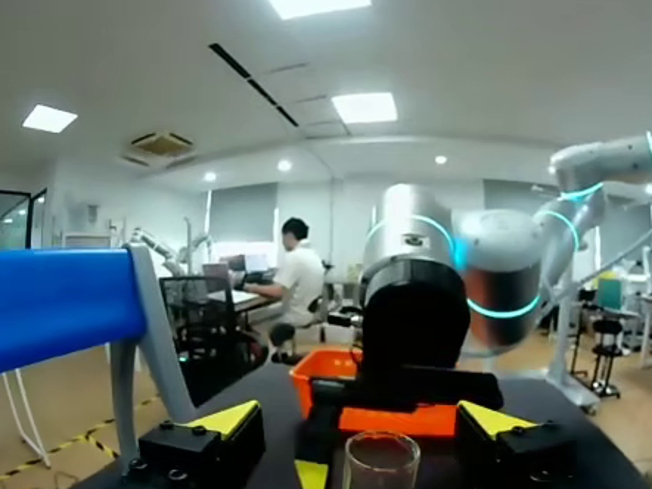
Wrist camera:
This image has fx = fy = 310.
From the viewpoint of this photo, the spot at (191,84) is 7.9 ft away.
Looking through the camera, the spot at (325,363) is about 1.8 ft away.
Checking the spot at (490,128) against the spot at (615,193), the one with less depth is the spot at (490,128).
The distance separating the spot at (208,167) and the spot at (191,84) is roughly 7.5 ft.
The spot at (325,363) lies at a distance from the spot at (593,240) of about 20.2 ft.
